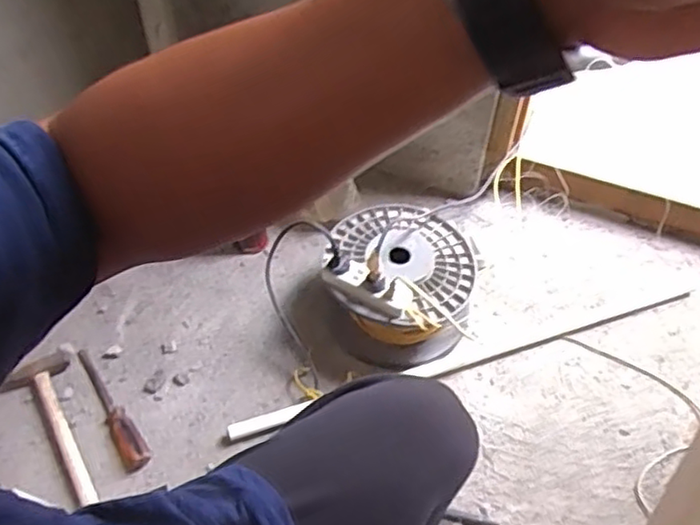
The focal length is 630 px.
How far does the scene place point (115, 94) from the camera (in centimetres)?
29.7

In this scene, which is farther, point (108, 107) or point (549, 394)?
point (549, 394)

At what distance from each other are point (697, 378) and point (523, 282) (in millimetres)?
325

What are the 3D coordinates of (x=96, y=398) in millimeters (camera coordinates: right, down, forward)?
(-423, 227, 1056)

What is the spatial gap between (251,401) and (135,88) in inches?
31.84

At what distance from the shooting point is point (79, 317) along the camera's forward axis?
3.845 feet

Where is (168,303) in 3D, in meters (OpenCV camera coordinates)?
(-0.339, 0.077, 1.183)

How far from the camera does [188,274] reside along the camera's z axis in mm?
1224

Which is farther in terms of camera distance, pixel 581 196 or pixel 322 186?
pixel 581 196

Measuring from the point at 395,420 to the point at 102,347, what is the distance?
730 millimetres

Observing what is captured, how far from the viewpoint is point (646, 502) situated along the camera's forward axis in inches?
36.27

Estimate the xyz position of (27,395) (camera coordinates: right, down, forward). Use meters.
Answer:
(-0.559, 0.231, 1.097)

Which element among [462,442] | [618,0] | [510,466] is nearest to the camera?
[618,0]

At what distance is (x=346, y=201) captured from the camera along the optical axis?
1.21 meters

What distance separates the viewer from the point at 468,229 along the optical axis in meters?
1.25

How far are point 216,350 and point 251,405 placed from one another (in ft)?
0.42

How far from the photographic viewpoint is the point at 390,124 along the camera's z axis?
25.1 cm

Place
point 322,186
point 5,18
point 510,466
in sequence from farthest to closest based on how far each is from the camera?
1. point 5,18
2. point 510,466
3. point 322,186

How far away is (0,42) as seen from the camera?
1111mm

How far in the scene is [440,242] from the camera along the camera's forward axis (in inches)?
42.06

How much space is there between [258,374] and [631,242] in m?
0.76

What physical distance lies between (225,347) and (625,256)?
2.545 ft

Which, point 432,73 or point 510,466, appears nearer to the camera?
point 432,73
